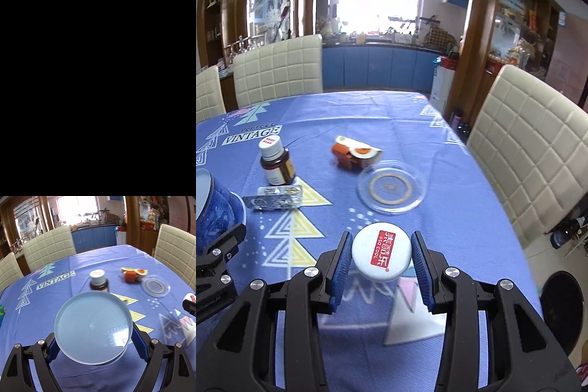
Estimate the distance from the camera to the brown pill bottle near <276, 164>. Answer in a sentence.
=> The brown pill bottle near <276, 164> appears at a camera distance of 0.204 metres.
At what distance from the camera does point <411, 38> appear? Answer in a sentence.
=> From the viewpoint of this photo, point <411, 38> is 2.374 metres away.
Between the orange carton near <356, 155> and the small white-capped container near <381, 255>, what's closest to the camera? Answer in a sentence.
=> Of the orange carton near <356, 155> and the small white-capped container near <381, 255>, the one in front from the camera's view is the small white-capped container.
Looking at this photo, would you say point <423, 87> is nearer to the camera than the blister pack near <279, 198>? Answer yes or no.
=> no
Compute the depth of point <331, 141> in camera coordinates. Answer in a sentence.
=> The distance between the lens and point <331, 141> is 0.314 metres.
Quick one: point <431, 266> or point <332, 193>, which is farther out from the camera? Answer in a sentence.
=> Of point <332, 193> and point <431, 266>, the one farther from the camera is point <332, 193>.
Distance of the blister pack near <279, 198> relative to the orange carton near <356, 155>? Answer in a sentence.
=> The estimated distance from the blister pack near <279, 198> to the orange carton near <356, 155> is 0.110 metres.
